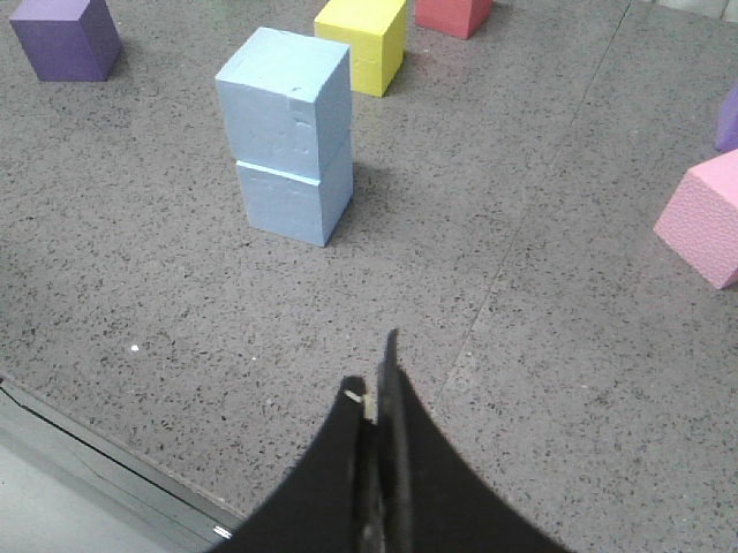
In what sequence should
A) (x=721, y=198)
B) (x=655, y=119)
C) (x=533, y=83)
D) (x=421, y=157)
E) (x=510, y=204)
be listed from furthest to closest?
1. (x=533, y=83)
2. (x=655, y=119)
3. (x=421, y=157)
4. (x=510, y=204)
5. (x=721, y=198)

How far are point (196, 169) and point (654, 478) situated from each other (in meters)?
0.370

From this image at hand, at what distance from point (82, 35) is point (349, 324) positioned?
34.8cm

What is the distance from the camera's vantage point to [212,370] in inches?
13.33

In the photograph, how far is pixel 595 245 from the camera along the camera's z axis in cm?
40.0

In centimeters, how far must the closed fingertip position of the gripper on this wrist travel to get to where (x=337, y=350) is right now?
23.3

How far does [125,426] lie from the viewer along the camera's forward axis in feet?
1.039

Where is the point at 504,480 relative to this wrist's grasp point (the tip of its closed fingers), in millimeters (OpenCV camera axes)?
(70, 82, 183)

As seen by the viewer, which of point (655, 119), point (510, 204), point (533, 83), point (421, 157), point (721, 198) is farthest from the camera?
point (533, 83)

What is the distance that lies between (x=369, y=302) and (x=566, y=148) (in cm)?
22.2

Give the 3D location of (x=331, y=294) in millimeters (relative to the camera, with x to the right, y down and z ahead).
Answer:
(-22, 21, 373)

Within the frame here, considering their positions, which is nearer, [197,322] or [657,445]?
[657,445]

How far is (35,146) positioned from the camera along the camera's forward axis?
0.464 m

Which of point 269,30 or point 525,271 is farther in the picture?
point 525,271

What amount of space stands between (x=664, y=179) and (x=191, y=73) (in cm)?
41.6

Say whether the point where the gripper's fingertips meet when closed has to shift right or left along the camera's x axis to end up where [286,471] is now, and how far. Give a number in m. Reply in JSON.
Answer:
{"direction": "left", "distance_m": 0.045}

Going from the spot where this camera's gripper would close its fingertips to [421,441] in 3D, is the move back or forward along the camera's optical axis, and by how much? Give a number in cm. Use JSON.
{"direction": "back", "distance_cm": 3.0}

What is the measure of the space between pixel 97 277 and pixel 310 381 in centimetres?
16.6

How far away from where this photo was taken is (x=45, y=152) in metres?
0.460

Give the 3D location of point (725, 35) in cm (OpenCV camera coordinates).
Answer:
(36.2, -22.9, 57.3)

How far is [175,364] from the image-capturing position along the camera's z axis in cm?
34.1

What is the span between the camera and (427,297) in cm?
37.1

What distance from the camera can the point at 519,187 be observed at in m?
0.436

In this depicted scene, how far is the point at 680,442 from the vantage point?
312mm

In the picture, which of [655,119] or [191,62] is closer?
[655,119]

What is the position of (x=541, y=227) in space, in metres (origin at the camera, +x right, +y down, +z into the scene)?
(0.127, -0.026, 0.410)

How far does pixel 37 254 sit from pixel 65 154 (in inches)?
4.07
